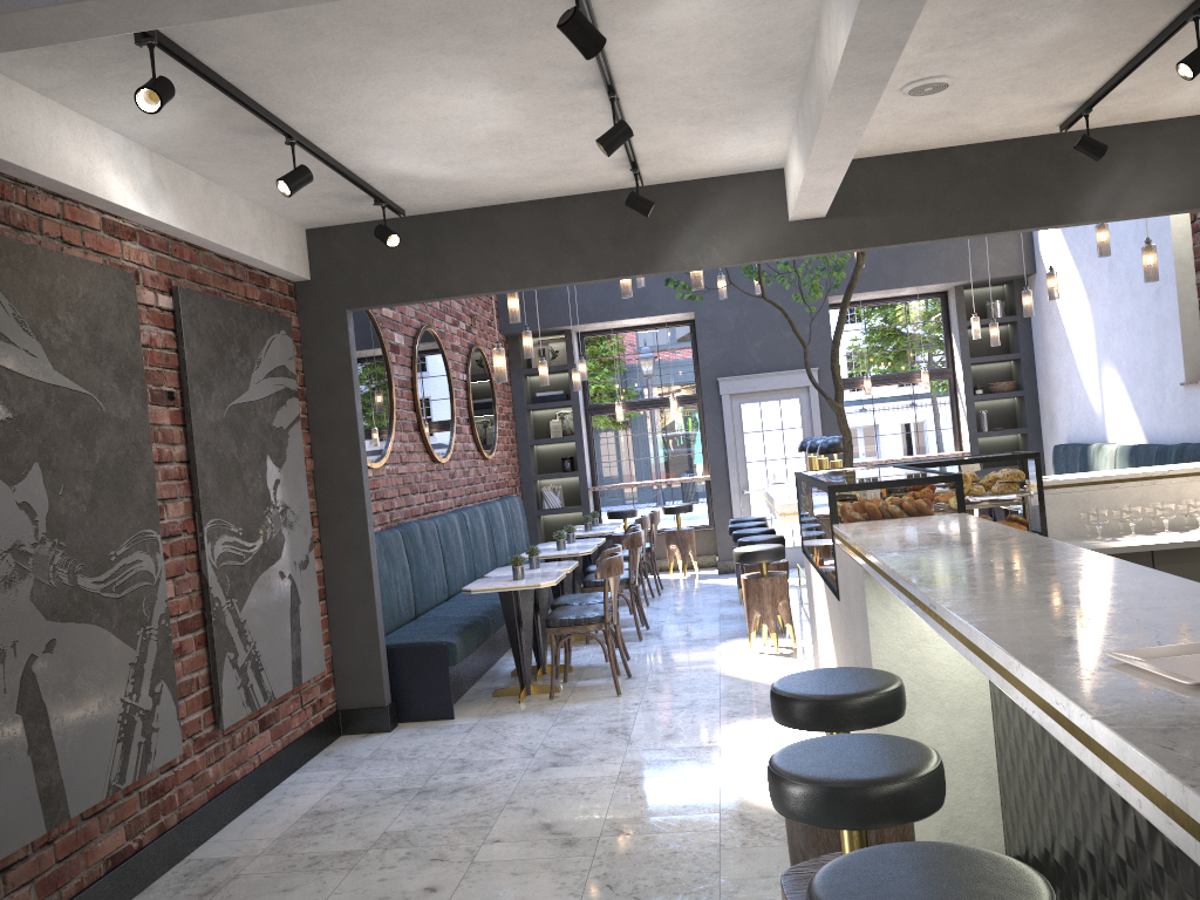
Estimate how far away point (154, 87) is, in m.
3.251
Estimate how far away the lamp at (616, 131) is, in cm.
423.4
